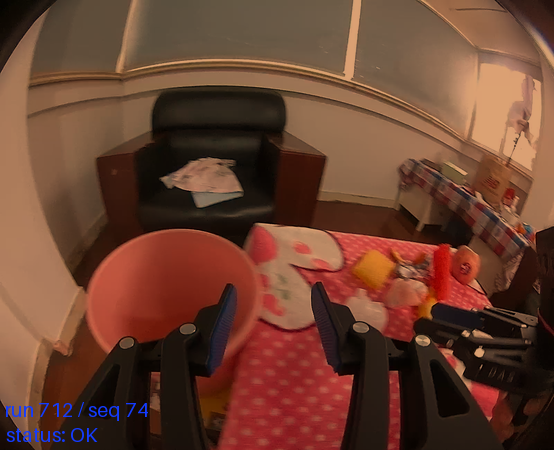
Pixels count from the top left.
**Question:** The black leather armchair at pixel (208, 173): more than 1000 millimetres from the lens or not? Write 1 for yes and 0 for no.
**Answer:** 0

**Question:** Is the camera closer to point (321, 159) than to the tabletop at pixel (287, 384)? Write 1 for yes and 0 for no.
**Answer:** 0

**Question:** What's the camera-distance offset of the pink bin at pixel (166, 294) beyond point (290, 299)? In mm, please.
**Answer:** 51 millimetres.

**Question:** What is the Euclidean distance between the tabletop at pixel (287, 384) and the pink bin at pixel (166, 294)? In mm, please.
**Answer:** 255 millimetres.

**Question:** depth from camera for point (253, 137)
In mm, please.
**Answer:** 1119 millimetres.

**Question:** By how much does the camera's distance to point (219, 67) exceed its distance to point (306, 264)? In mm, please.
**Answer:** 661 millimetres.

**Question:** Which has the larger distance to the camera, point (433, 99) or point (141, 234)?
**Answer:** Point (433, 99).

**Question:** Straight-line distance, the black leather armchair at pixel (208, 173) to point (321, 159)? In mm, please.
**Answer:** 478 millimetres.

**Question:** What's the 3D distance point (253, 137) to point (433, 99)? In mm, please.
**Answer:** 1683 millimetres.

